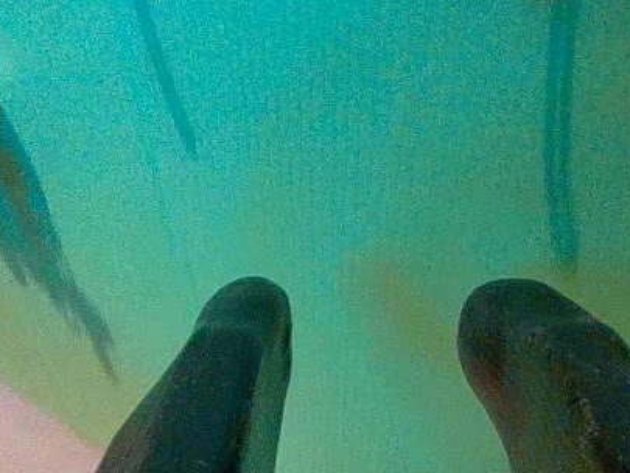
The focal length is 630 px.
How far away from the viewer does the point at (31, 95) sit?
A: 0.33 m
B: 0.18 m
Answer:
B: 0.18 m
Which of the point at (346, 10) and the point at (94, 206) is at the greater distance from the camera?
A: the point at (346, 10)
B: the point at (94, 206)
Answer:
B: the point at (94, 206)
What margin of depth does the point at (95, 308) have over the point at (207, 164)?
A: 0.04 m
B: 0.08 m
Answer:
B: 0.08 m
